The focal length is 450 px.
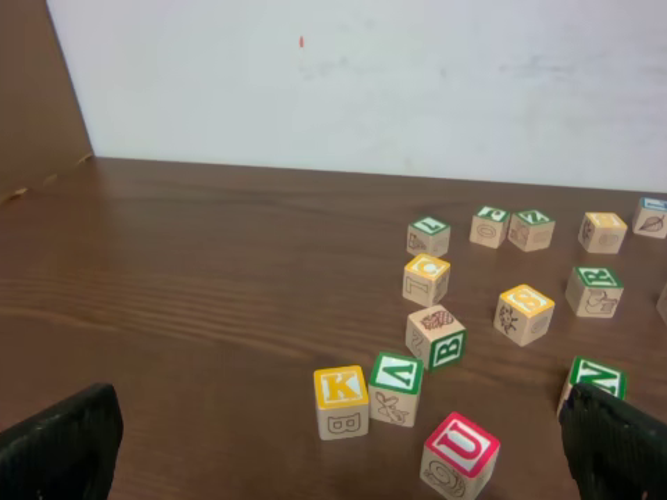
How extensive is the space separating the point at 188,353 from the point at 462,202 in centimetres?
35.9

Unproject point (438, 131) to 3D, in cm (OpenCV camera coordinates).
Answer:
(13.4, -15.2, 57.7)

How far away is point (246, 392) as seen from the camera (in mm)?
307

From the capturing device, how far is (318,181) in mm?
607

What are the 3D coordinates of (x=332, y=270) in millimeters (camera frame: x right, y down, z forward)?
(-1, 19, 429)

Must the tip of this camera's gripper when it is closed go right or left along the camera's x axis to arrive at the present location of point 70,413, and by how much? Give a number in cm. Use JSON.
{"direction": "left", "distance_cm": 4.6}

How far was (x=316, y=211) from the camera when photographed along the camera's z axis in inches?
20.92

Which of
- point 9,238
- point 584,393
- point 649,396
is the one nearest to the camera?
point 584,393

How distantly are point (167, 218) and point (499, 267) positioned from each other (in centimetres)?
36.9

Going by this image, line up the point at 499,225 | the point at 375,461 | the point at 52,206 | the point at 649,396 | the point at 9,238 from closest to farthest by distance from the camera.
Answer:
the point at 375,461 < the point at 649,396 < the point at 499,225 < the point at 9,238 < the point at 52,206

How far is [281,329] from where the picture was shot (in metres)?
0.36

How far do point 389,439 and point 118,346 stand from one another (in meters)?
0.22

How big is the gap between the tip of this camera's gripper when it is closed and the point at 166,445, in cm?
22.3

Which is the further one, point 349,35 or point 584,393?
point 349,35

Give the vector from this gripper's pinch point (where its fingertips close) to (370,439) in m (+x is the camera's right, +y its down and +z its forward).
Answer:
(0.022, 0.082, 0.179)

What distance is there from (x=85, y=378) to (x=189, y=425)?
9.5cm

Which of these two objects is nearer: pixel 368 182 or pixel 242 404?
pixel 242 404

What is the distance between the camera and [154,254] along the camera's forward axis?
0.46 meters

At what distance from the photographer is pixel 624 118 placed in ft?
1.72

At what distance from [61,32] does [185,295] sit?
1.543ft

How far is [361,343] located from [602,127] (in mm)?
416

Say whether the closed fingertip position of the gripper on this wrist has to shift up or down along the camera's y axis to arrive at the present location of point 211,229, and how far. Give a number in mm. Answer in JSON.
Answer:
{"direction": "up", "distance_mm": 56}

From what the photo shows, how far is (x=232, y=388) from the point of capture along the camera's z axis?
311 mm

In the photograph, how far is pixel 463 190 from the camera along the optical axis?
0.57 m

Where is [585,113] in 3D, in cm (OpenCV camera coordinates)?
(30.0, -16.3, 53.0)

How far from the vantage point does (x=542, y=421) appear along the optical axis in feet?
0.92

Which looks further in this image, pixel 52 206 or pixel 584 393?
pixel 52 206
